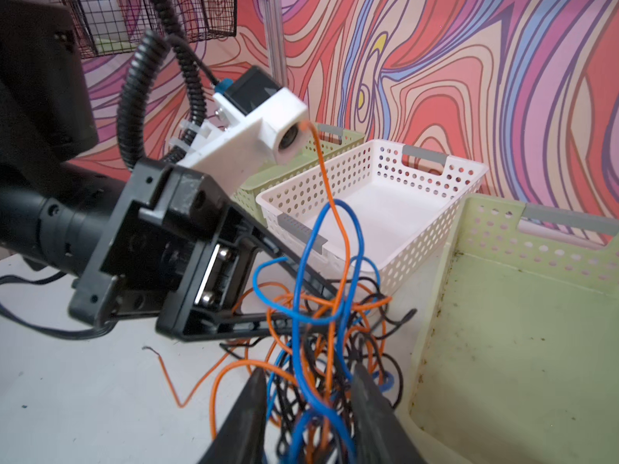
To avoid the green basket at (550, 374), does the gripper go right or left?
Answer: left
If the white basket at (401, 200) stays put, does the green basket at (550, 374) need a nudge closer to the camera or farther from the camera to meet it?
Answer: farther
To bring the green basket at (550, 374) to the white basket at (401, 200), is the motion to the right or to the left in the image?
Answer: left
Which is it in the photo: is the green basket at (550, 374) up or down from the white basket at (401, 200)?
Answer: down
